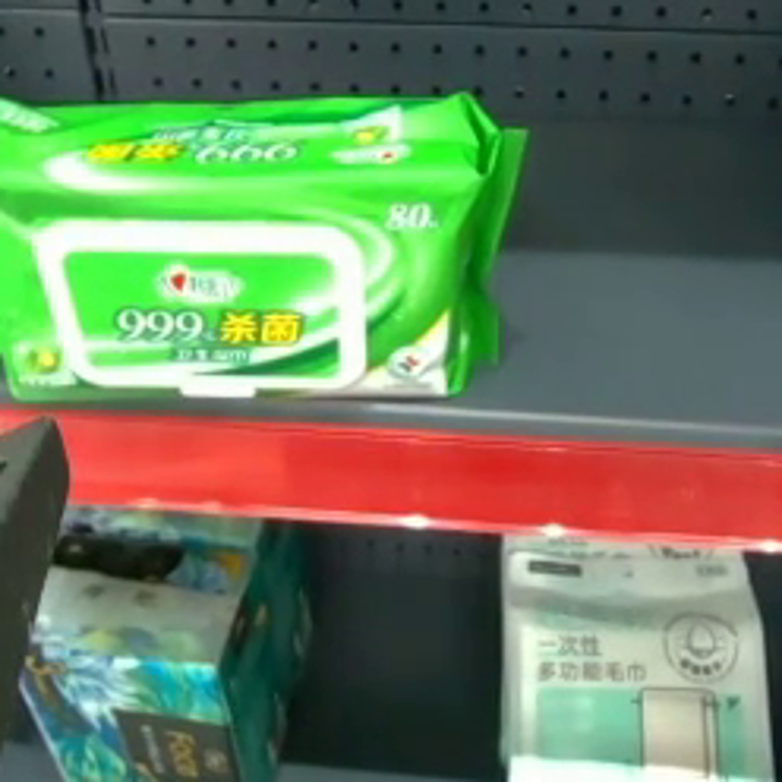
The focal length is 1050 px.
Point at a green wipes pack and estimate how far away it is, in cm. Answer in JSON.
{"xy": [206, 250], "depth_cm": 34.8}
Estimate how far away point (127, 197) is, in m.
0.341
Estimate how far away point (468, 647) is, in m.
0.818
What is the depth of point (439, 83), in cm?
59.2
